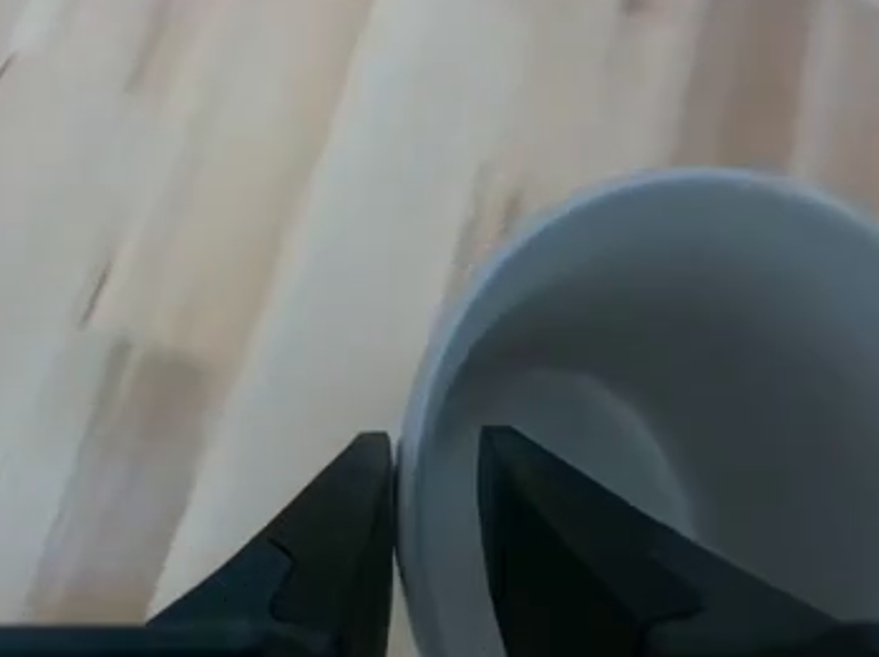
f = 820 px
Prompt: Move the jaws to point at the pale grey-white mug: how far each way?
Response: The offset is 0.052 metres to the right and 0.005 metres up.

Prompt: How far ahead, along the approach direction, is the pale grey-white mug from the gripper fingers?
Response: 0.038 metres from the fingertips.

